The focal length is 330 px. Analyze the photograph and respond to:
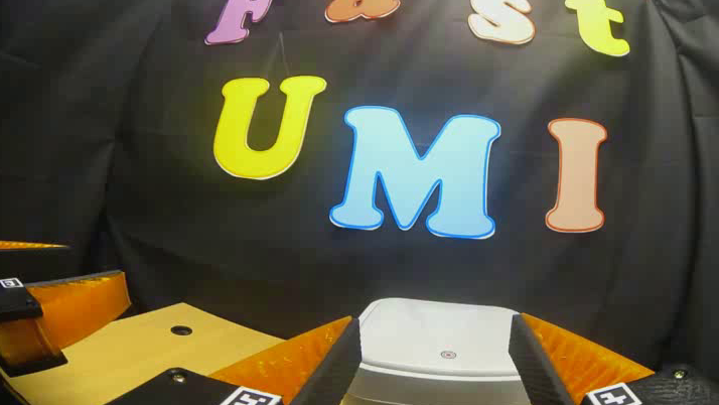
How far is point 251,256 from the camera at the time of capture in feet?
2.58

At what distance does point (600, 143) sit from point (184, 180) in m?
1.12

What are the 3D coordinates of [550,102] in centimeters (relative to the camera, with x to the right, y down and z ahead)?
(45.5, -28.0, 64.9)

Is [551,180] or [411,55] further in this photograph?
[411,55]

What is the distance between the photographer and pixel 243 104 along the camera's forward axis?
79.4cm

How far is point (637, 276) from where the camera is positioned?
0.56m

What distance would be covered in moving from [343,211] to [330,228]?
57 mm

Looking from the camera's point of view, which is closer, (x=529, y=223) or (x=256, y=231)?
(x=529, y=223)

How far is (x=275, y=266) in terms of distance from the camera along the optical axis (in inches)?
30.39

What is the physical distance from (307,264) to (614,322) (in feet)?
2.62

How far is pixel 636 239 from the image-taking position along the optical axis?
573mm

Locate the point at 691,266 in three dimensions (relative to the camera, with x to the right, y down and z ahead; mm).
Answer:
(835, 221, 484)

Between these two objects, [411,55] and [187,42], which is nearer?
[411,55]

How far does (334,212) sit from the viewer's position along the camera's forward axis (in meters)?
0.74

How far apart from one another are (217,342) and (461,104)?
2.830 ft

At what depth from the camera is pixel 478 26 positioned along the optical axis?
70.0 cm

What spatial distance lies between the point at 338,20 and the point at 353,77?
8.64 inches

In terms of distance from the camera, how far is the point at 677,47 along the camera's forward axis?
51.8cm

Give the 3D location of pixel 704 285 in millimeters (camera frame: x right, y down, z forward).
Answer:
(826, 272, 421)

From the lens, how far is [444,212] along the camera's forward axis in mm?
687

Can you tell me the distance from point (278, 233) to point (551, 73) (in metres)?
0.82
